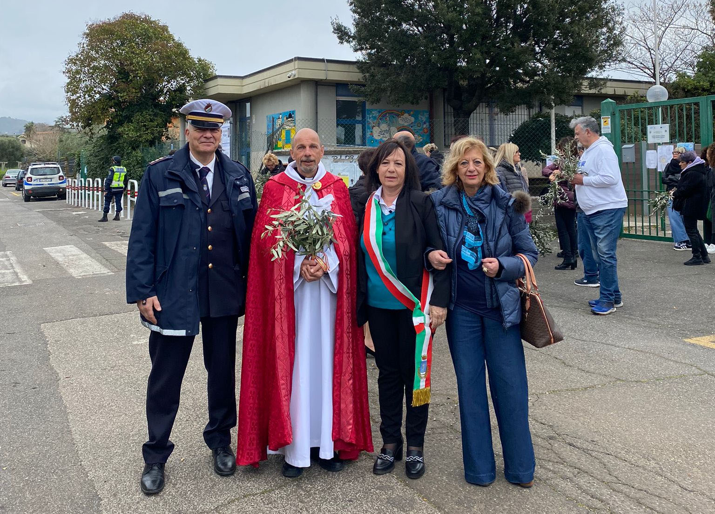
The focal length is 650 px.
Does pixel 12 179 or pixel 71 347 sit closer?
pixel 71 347

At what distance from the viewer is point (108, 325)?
24.4ft

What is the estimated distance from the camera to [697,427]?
425 centimetres

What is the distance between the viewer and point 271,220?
3641 millimetres

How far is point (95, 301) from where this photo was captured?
28.3ft

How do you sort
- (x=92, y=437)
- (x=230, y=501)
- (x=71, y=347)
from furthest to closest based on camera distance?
(x=71, y=347) > (x=92, y=437) > (x=230, y=501)

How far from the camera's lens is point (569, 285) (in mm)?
8938

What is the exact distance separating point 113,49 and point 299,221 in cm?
2677

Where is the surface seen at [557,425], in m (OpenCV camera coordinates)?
(1.34, 1.13, 4.35)

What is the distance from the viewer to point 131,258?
3.54m

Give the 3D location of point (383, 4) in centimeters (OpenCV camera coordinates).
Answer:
(88, -858, 2200)

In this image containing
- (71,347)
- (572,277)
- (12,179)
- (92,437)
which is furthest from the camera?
(12,179)

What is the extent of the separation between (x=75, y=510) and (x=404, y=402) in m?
2.46

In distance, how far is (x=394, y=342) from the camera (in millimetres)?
3756

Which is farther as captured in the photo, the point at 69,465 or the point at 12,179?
the point at 12,179

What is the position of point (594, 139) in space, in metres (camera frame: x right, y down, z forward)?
(2.70, -1.33, 7.38)

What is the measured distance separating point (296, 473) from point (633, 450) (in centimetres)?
205

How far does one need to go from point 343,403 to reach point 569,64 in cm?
2120

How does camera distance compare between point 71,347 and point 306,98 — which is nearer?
point 71,347

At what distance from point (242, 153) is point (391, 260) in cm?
2556

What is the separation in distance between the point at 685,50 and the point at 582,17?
10796 mm

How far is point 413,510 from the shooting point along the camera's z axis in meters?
3.29

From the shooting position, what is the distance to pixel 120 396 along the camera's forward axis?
510 centimetres
